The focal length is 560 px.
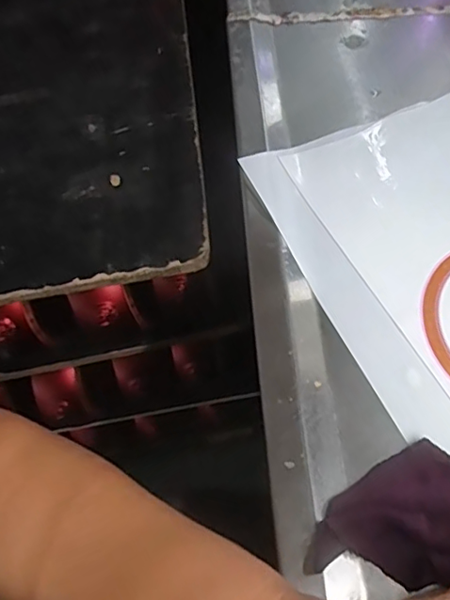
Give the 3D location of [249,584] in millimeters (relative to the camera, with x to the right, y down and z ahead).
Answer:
(12, 117, 241)

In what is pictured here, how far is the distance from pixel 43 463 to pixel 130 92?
1.340 feet

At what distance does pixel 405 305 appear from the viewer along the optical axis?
14.88 inches

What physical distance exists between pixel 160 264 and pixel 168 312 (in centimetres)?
10.7

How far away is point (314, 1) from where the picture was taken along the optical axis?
1.927 feet

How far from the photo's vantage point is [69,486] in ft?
0.950

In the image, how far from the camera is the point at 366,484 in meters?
0.322

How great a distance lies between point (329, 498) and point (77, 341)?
364 mm

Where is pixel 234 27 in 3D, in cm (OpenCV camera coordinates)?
(1.1, -26.8, 53.7)

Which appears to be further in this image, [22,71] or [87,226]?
[22,71]

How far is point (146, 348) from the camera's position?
651 mm

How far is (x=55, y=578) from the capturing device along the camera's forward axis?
273 mm

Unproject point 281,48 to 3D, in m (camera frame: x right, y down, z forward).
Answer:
(0.057, -0.253, 0.543)

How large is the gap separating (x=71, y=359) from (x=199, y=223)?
0.805 feet

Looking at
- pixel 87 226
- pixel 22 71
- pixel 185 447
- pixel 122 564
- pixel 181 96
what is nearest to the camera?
pixel 122 564

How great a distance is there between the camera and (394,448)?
332 mm

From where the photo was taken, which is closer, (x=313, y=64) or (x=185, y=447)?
(x=313, y=64)

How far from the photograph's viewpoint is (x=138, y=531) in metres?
0.267

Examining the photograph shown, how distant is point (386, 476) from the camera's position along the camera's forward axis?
1.055 ft

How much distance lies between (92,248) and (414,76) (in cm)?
40.2

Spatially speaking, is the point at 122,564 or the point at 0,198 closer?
the point at 122,564

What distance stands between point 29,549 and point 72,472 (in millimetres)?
36

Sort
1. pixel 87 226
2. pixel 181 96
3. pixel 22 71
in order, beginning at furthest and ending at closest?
1. pixel 22 71
2. pixel 181 96
3. pixel 87 226
